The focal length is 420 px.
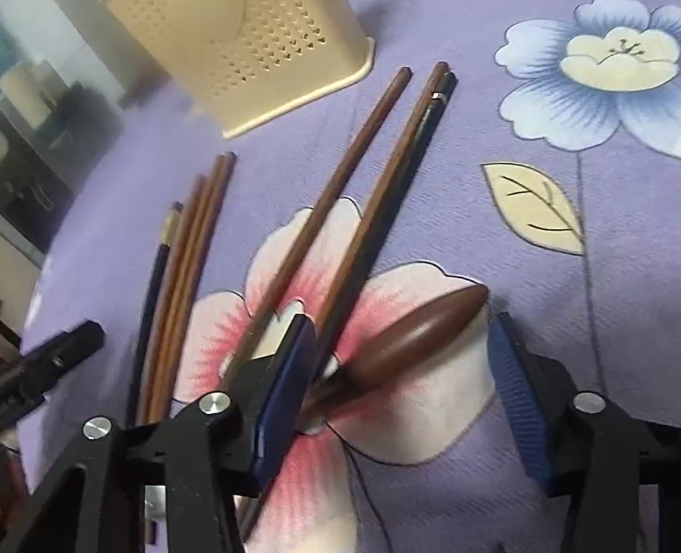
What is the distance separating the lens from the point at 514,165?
152 mm

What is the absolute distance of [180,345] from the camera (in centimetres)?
20.4

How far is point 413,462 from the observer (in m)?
0.118

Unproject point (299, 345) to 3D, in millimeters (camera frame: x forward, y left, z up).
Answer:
(109, 11, -18)

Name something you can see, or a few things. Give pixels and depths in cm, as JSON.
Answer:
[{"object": "cream perforated utensil holder", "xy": [237, 17], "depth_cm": 21.8}, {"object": "dark wooden spoon", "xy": [421, 329], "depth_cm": 12.0}, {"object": "purple floral table", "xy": [672, 254], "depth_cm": 10.0}]

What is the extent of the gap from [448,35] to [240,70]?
0.142 m

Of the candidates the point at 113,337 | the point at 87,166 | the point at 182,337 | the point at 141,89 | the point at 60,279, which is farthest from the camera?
the point at 87,166

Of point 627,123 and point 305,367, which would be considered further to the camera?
point 627,123

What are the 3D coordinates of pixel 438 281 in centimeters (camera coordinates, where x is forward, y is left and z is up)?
(14.6, -3.5, -0.2)

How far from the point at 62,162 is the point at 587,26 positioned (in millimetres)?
1117

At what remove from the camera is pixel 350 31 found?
9.38 inches

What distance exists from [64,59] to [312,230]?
1.128 m

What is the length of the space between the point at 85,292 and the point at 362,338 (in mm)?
280

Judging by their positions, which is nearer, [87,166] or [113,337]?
[113,337]

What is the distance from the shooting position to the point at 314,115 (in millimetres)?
255

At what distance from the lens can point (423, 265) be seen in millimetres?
153

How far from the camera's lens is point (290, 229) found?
0.206 m

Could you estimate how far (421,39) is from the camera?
24.2 centimetres
